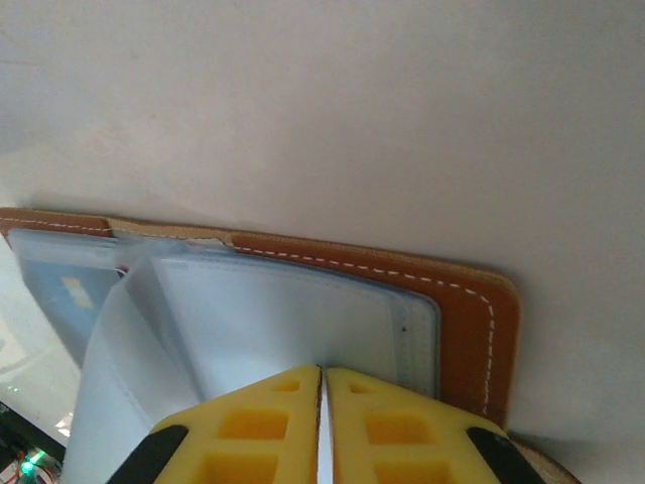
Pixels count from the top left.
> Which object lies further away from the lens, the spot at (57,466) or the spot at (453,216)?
The spot at (57,466)
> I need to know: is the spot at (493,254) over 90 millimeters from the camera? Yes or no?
No
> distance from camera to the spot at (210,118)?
Approximately 77 millimeters
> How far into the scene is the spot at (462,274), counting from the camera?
Approximately 66 millimeters
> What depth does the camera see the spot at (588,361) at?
Approximately 66 millimeters
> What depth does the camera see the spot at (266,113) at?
Approximately 70 millimeters
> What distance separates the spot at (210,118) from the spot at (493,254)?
Approximately 57 millimeters
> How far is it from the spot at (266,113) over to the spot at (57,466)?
Approximately 399 millimeters
